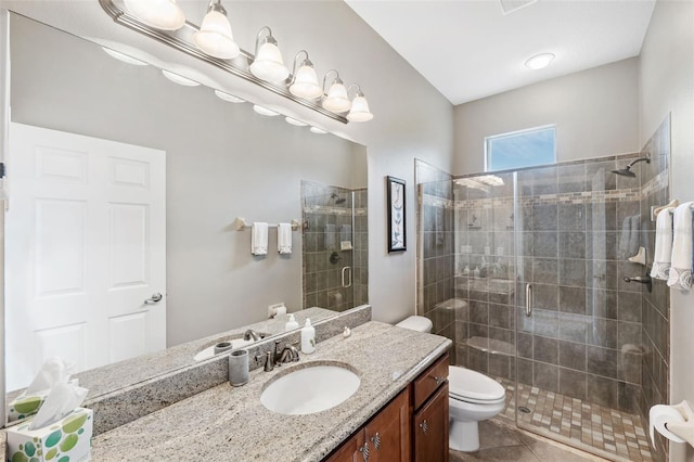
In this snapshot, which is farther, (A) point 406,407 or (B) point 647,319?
(B) point 647,319

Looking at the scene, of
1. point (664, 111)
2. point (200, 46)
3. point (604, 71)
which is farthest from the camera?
point (604, 71)

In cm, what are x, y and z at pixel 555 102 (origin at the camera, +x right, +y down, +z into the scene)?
(195, -120, 285)

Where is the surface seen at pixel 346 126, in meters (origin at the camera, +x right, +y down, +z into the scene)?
(0.00, -0.65, 1.89)

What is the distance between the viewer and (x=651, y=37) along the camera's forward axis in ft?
6.62

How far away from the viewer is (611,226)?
8.05ft

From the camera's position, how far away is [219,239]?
124 centimetres

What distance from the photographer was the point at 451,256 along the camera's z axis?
3133mm

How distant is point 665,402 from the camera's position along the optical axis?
173cm

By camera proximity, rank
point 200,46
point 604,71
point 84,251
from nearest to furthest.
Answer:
1. point 84,251
2. point 200,46
3. point 604,71

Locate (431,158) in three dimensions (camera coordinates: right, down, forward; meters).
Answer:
(0.80, -0.69, 2.90)

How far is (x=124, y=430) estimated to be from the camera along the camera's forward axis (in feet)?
2.89

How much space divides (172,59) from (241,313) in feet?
3.36

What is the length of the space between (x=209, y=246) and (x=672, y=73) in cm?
239

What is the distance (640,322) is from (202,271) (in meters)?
3.10

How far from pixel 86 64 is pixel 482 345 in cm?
338

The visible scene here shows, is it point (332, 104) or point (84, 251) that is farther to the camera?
point (332, 104)

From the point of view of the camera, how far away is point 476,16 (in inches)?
79.4

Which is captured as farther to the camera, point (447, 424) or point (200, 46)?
point (447, 424)

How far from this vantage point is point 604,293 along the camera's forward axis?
251 cm

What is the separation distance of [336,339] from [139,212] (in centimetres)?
110

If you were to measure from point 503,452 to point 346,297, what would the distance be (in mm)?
1480

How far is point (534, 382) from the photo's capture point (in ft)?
8.96
